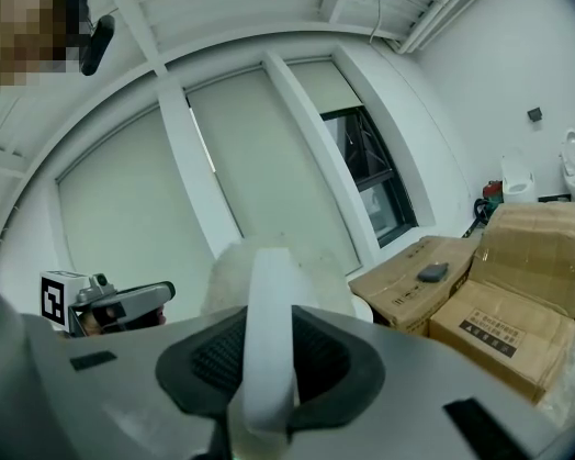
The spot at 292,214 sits 125 cm from the camera.
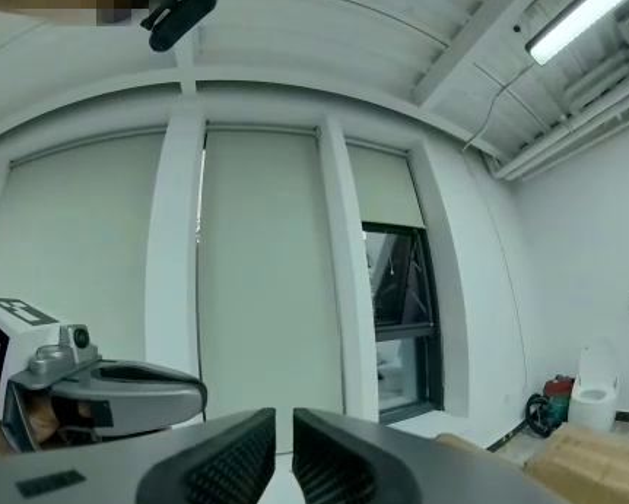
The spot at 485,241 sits 160 cm from the camera.
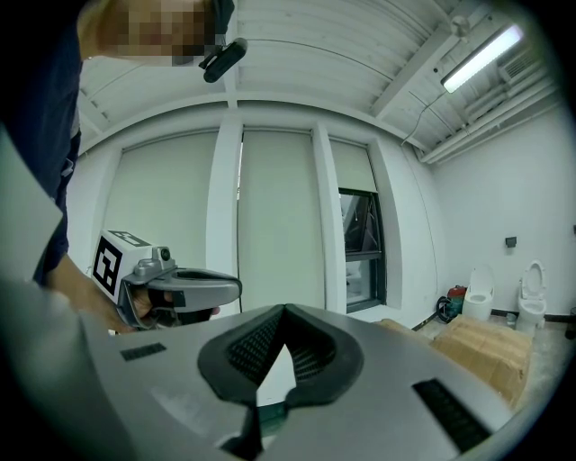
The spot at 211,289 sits 14 cm from the camera.
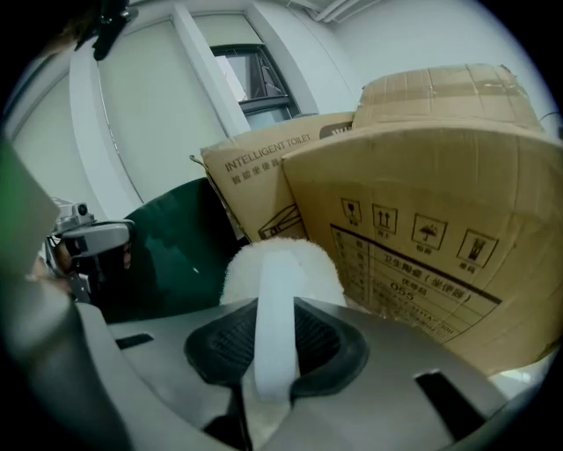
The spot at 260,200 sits 31 cm from the camera.
